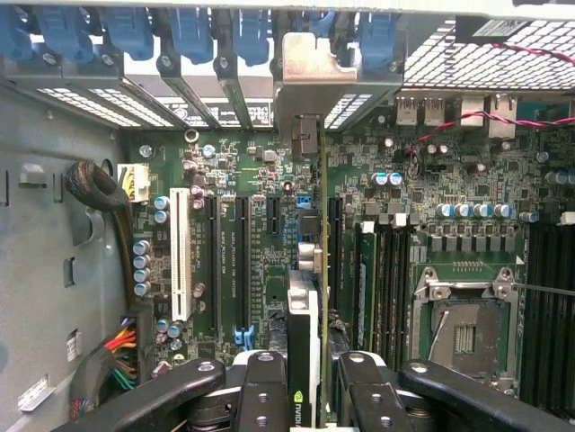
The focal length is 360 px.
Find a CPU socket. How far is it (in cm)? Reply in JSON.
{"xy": [463, 328], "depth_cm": 24.9}
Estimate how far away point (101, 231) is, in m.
0.203
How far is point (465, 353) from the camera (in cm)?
25.0
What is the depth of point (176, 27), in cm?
11.0
